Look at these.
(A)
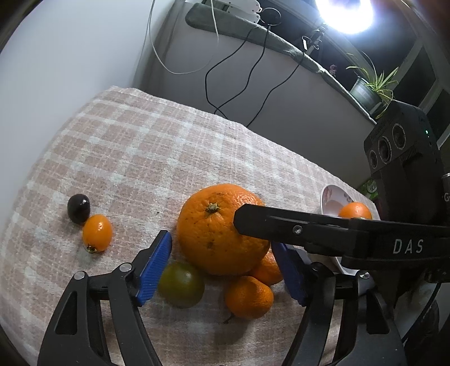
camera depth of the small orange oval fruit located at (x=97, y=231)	96 mm.
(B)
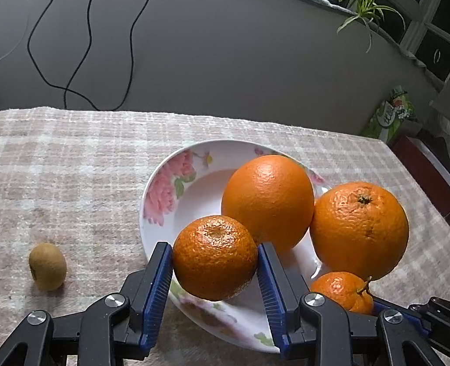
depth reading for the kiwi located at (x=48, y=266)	123 mm.
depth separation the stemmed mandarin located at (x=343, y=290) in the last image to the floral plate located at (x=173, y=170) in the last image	85 mm.
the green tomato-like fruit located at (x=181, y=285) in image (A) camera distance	98 mm.
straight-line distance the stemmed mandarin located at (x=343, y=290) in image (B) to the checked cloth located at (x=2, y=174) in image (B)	257 mm.
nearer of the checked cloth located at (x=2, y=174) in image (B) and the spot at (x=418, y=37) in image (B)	The checked cloth located at (x=2, y=174) in image (B).
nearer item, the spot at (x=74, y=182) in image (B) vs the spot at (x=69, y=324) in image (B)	The spot at (x=69, y=324) in image (B).
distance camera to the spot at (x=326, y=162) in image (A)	686 mm.
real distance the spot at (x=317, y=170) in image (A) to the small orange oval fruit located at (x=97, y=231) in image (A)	384 mm.
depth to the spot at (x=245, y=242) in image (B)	113 mm.
